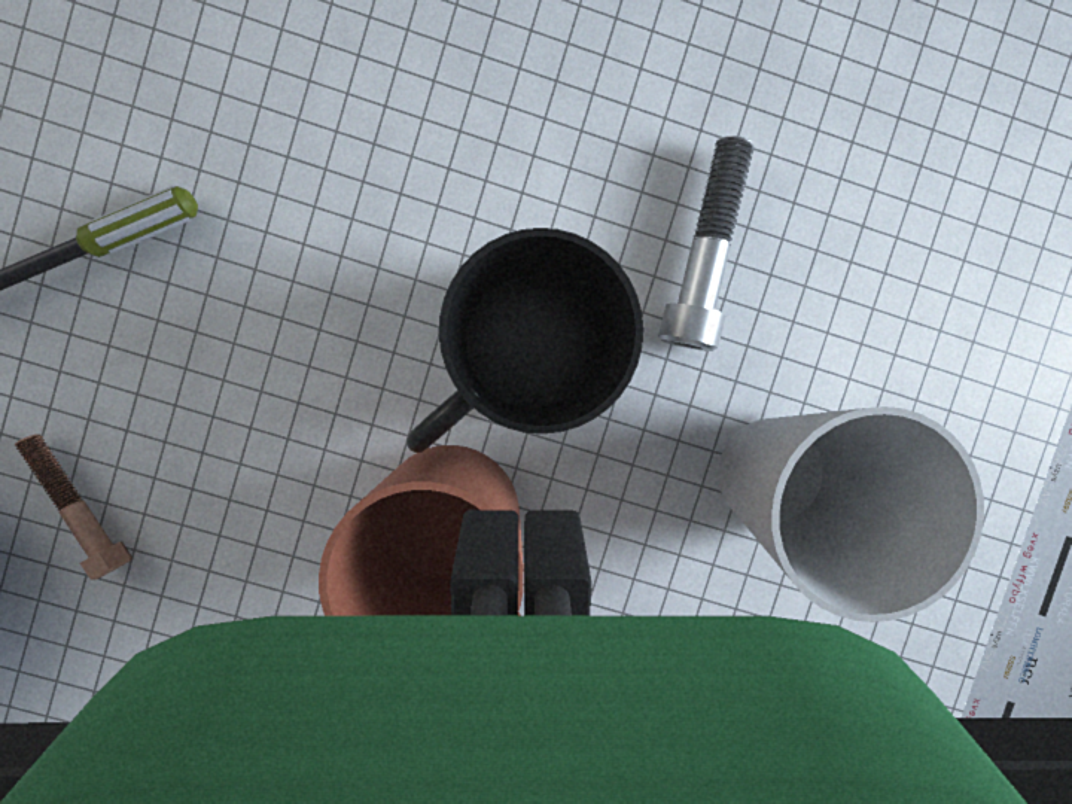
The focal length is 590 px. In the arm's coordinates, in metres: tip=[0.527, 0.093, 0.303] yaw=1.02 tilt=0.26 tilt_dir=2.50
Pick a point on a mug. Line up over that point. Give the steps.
Mug: at (535, 335)
Spot straight below the gripper: (513, 424)
Gap right in the image ≈ 0.012 m
Gap up in the image ≈ 0.048 m
Image right, in the arm's axes = (cos(yaw), sin(yaw)) = (cos(1.02), sin(1.02)) = (0.523, 0.852)
Image up, in the arm's axes = (-sin(yaw), cos(yaw)) = (-0.852, 0.523)
Move = gap right × image right + gap up × image up = 0.012 × (0.523, 0.852) + 0.048 × (-0.852, 0.523) = (-0.035, 0.035) m
New position = tip + move = (0.527, 0.093) + (-0.035, 0.035) = (0.492, 0.128) m
Length of the move = √((-0.035)² + 0.035²) = 0.049 m
Already lined up (within 0.02 m)? 0.049 ≥ 0.02, so no
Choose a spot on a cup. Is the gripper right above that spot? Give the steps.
Cup: at (858, 506)
Spot straight below the gripper: (513, 424)
Gap right in the image ≈ 0.173 m
Gap up in the image ≈ -0.038 m
Image right, in the arm's axes = (cos(yaw), sin(yaw)) = (cos(1.02), sin(1.02)) = (0.523, 0.852)
Image up, in the arm's axes = (-sin(yaw), cos(yaw)) = (-0.852, 0.523)
Move = gap right × image right + gap up × image up = 0.173 × (0.523, 0.852) + (-0.038) × (-0.852, 0.523) = (0.123, 0.128) m
New position = tip + move = (0.527, 0.093) + (0.123, 0.128) = (0.650, 0.221) m
Length of the move = √(0.123² + 0.128²) = 0.178 m
Lined up (within 0.02 m)? 0.178 ≥ 0.02, so no
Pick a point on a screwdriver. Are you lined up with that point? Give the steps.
Screwdriver: at (110, 233)
Spot straight below the gripper: (513, 424)
Gap right in the image ≈ -0.198 m
Gap up in the image ≈ 0.097 m
Image right, in the arm's axes = (cos(yaw), sin(yaw)) = (cos(1.02), sin(1.02)) = (0.523, 0.852)
Image up, in the arm's axes = (-sin(yaw), cos(yaw)) = (-0.852, 0.523)
Move = gap right × image right + gap up × image up = -0.198 × (0.523, 0.852) + 0.097 × (-0.852, 0.523) = (-0.186, -0.118) m
New position = tip + move = (0.527, 0.093) + (-0.186, -0.118) = (0.341, -0.025) m
Length of the move = √((-0.186)² + (-0.118)²) = 0.220 m
Lined up (within 0.02 m)? 0.220 ≥ 0.02, so no
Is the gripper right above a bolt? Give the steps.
Bolt: at (709, 250)
Spot straight below the gripper: (513, 424)
Gap right in the image ≈ 0.098 m
Gap up in the image ≈ 0.091 m
Image right, in the arm's axes = (cos(yaw), sin(yaw)) = (cos(1.02), sin(1.02)) = (0.523, 0.852)
Image up, in the arm's axes = (-sin(yaw), cos(yaw)) = (-0.852, 0.523)
Move = gap right × image right + gap up × image up = 0.098 × (0.523, 0.852) + 0.091 × (-0.852, 0.523) = (-0.026, 0.131) m
New position = tip + move = (0.527, 0.093) + (-0.026, 0.131) = (0.501, 0.224) m
Length of the move = √((-0.026)² + 0.131²) = 0.134 m
Lined up (within 0.02 m)? 0.134 ≥ 0.02, so no
